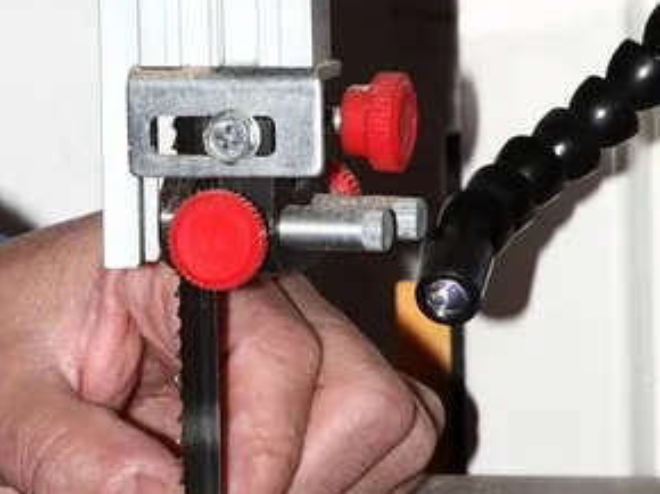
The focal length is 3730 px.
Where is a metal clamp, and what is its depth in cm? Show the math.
Location: (235, 121)
Edges: (128, 121), (326, 121)
Size in pixels = 326 − 128 = 198 px
Physical size ≈ 4.3 cm
Distance = focal length × physical size ÷ size in pixels = 3730 × 4.3 ÷ 198 = 81.0 cm
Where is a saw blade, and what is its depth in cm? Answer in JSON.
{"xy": [201, 433], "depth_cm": 88.6}
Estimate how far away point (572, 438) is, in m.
1.118
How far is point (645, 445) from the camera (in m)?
1.117
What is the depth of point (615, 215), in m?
1.111
